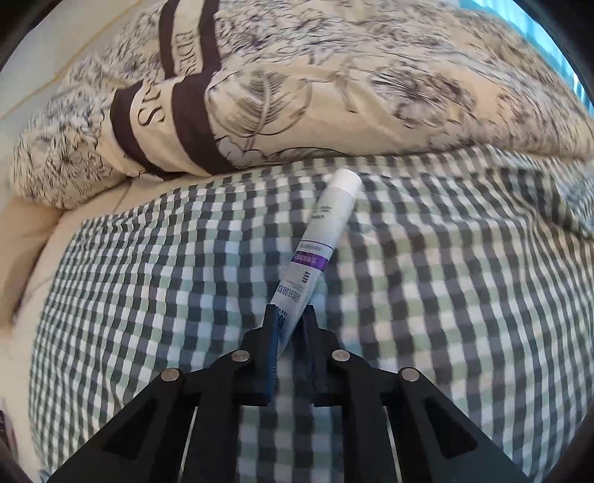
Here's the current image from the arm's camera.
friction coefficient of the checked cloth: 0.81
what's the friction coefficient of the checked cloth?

it's 0.81

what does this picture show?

a black gripper is positioned at the lower end of a white tube resting on a checked cloth.

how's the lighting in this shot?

it's fairly soft and even, with a brighter blue patch in the top right corner.

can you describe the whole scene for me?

a white tube with a purple band lies on a dark and white checked cloth, with a black two-fingered gripper reaching in from the bottom. behind it is a bunched-up cream fabric with dark floral drawings and brown stripes. a bit of bright blue shows in the top right corner.

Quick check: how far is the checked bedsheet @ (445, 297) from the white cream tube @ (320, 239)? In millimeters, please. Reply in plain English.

The straight-line distance between the checked bedsheet @ (445, 297) and the white cream tube @ (320, 239) is 80 mm.

